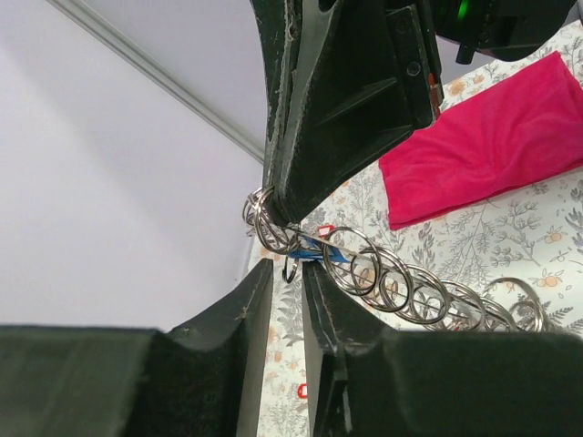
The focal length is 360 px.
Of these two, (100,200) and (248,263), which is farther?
(248,263)

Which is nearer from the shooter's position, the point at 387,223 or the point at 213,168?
the point at 387,223

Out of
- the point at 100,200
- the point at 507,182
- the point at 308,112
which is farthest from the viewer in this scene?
the point at 100,200

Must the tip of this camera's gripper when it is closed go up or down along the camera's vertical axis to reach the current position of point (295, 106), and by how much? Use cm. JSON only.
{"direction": "up", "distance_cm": 5.9}

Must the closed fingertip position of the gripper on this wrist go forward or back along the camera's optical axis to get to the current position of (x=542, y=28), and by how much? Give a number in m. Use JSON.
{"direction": "forward", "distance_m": 0.060}

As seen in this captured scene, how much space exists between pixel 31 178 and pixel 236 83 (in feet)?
1.517

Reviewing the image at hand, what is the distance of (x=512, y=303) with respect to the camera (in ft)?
1.410

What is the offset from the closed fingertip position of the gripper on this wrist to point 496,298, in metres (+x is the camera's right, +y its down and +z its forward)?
(0.261, 0.076, 0.296)

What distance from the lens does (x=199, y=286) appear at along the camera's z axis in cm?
78.7

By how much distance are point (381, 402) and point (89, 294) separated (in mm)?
700

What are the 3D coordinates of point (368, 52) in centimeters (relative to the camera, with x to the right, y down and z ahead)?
(3.0, -7.0, 14.3)

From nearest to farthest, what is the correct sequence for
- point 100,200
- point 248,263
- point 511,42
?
point 511,42 → point 100,200 → point 248,263

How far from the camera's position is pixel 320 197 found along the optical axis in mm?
128

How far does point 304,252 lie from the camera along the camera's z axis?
150 mm

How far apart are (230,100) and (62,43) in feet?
1.158

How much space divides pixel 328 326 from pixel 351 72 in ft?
0.349

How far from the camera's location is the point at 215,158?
2.974 feet

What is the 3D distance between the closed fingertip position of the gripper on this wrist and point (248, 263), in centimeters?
72.8

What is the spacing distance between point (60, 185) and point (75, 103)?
0.563 ft

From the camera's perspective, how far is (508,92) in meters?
0.559

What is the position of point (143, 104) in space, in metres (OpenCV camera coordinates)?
(-0.335, -0.266, 0.784)

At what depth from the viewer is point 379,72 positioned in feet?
0.481

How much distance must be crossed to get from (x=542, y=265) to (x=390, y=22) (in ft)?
1.358

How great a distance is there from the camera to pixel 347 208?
0.709 meters

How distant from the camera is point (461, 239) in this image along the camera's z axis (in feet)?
1.688

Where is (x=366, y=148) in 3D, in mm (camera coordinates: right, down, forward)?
(31, -32, 150)

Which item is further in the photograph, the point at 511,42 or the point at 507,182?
the point at 507,182
